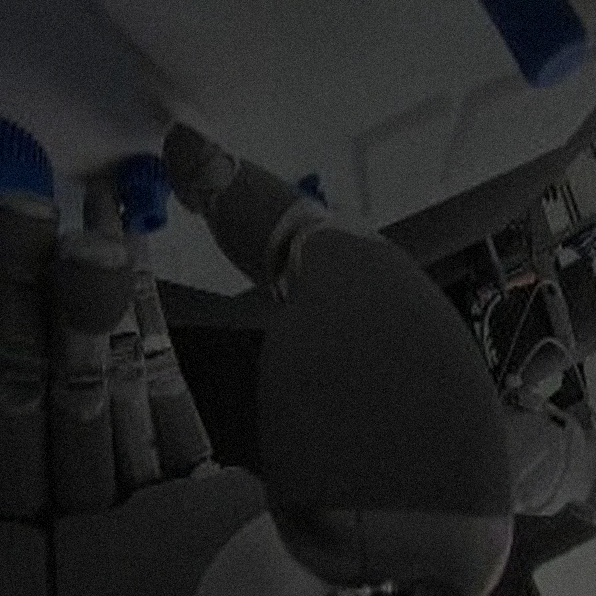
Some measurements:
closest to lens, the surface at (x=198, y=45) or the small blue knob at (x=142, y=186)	The surface at (x=198, y=45).
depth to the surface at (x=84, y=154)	9.7 cm.
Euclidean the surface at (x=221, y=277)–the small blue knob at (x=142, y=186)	17.8 cm.
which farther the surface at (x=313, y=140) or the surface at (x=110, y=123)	The surface at (x=313, y=140).
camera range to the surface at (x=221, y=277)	28.5 cm.
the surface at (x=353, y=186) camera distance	20.9 cm.
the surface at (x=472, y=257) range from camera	140.1 cm.
